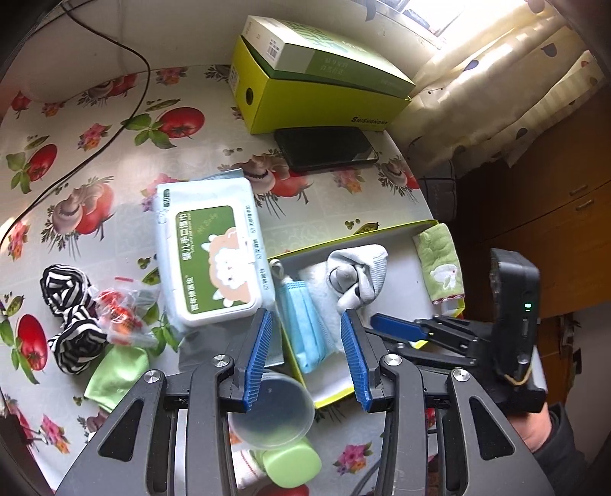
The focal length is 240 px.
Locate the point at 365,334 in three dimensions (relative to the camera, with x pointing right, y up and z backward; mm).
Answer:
(27, -35, -97)

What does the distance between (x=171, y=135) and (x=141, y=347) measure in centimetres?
25.8

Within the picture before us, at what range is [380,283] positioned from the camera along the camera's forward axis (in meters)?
0.220

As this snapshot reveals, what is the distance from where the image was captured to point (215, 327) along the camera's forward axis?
0.158 m

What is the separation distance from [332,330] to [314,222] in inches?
5.13

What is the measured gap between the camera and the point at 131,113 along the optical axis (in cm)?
22.8

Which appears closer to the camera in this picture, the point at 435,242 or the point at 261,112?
the point at 261,112

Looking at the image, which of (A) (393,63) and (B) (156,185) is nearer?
(B) (156,185)

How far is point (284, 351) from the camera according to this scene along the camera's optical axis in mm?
206

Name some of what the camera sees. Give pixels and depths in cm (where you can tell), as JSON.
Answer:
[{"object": "wipes pack", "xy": [210, 255], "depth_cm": 16.4}, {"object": "green box", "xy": [317, 91], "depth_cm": 24.6}, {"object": "clear round plastic container", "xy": [275, 408]}, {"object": "mask", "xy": [301, 324], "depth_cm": 20.3}, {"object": "green cloth", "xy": [114, 370]}, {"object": "black cable", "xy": [120, 135]}]

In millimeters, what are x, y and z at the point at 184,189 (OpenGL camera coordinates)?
(-103, 57, -177)

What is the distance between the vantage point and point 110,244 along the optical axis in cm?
18.7

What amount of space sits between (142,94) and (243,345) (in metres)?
0.407

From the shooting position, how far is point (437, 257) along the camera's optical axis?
303 mm

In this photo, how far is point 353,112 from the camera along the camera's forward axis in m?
0.315

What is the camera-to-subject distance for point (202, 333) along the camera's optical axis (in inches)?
6.12

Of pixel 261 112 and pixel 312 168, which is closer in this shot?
pixel 261 112

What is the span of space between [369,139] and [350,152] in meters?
0.085
